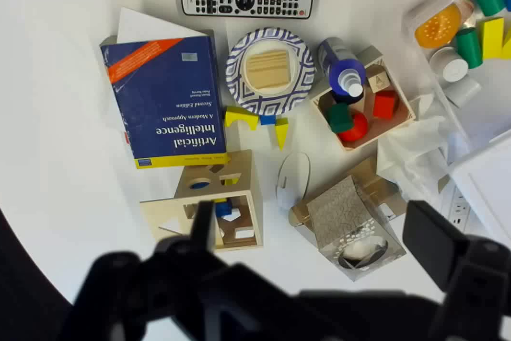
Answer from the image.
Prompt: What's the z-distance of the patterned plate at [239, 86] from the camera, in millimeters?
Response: Somewhere near 629 mm.

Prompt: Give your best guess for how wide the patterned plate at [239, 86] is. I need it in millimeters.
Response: 152 mm or so.

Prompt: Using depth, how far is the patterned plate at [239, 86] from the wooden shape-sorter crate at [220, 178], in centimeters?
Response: Close to 16.9 cm.

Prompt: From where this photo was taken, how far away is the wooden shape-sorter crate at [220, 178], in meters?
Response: It's 0.649 m away.

